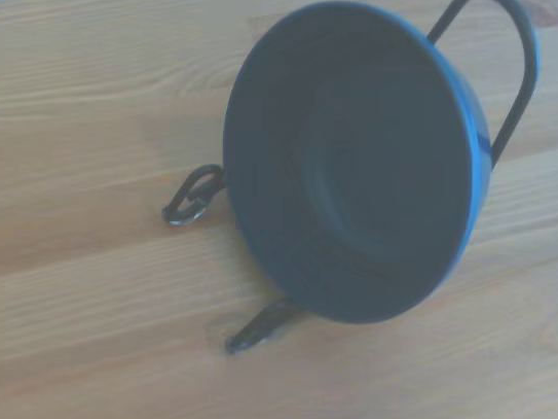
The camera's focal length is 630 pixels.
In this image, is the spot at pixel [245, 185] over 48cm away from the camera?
nope
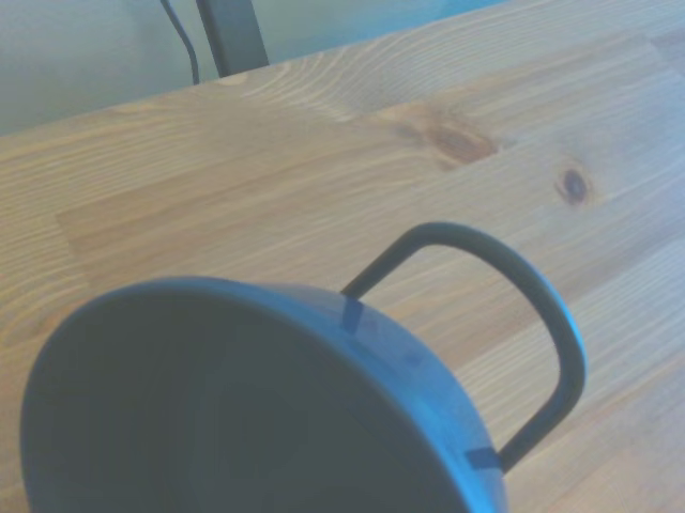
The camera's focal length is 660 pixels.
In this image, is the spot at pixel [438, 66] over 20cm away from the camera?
yep
